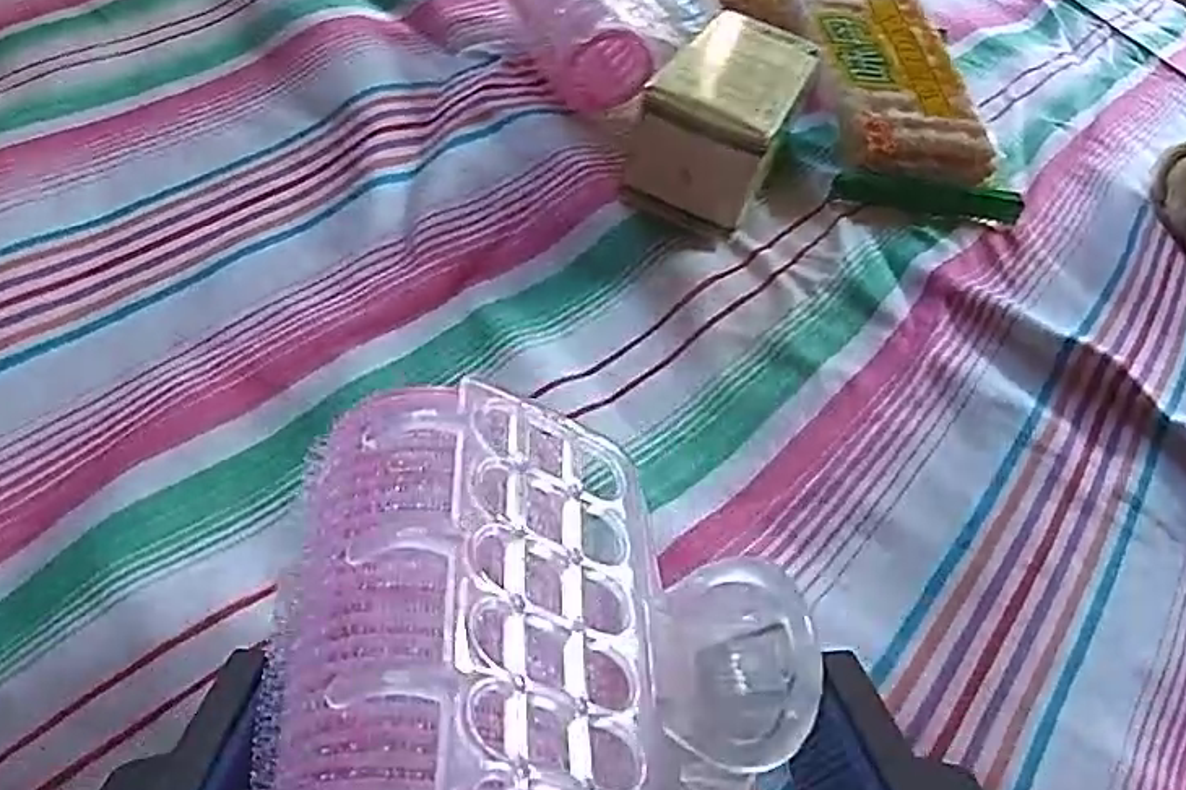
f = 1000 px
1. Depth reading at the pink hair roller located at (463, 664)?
9.1 cm
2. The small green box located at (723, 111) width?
3.3 cm
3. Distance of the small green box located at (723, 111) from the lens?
21.3 cm
